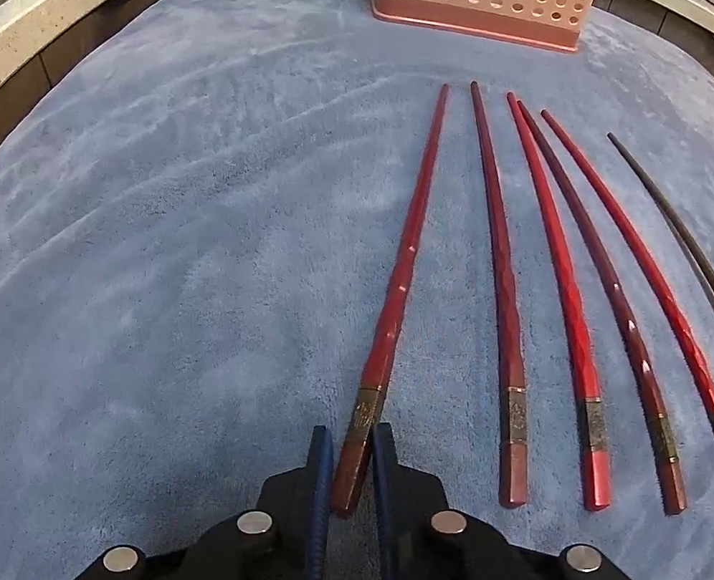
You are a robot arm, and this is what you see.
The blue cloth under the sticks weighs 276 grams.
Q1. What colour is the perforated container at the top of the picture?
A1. It's a pinkish copper colour.

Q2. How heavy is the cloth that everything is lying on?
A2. 276 grams

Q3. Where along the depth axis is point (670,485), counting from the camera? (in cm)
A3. The camera is 12.1 cm from point (670,485).

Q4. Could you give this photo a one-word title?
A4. Chopsticks

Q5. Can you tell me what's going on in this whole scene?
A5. Several slim sticks with decorative bands, mostly red and reddish-brown, are laid out on a soft blue cloth. The dark jaws of a gripper reach in from the bottom, on either side of the leftmost stick's thick end. Part of a container with holes in its side shows at the top edge.

